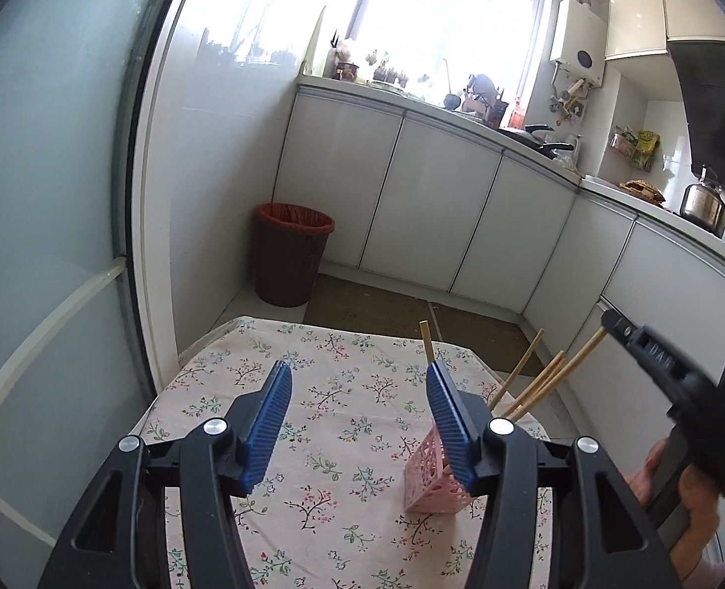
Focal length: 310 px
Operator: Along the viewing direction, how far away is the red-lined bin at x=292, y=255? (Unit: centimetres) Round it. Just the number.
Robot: 92
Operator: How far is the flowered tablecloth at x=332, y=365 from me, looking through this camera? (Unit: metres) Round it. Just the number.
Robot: 0.46
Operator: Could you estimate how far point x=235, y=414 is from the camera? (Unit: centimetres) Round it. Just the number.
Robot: 8
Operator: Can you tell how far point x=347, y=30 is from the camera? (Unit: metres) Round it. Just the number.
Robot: 1.24
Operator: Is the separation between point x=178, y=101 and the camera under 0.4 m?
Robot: yes
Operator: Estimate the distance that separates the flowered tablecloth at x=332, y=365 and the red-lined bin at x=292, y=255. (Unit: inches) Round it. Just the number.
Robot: 21
